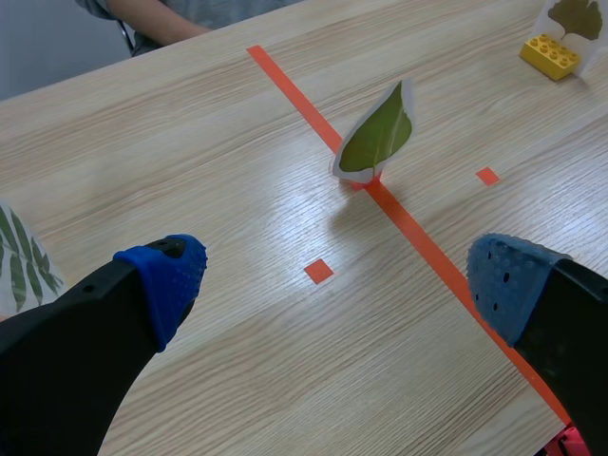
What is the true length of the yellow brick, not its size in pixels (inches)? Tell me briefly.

2.6 inches end to end.

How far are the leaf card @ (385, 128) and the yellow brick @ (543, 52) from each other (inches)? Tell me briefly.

About 11.8 inches.

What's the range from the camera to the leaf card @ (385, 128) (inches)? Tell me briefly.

12.7 inches from the camera.

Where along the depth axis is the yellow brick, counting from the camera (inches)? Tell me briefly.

About 18.2 inches.

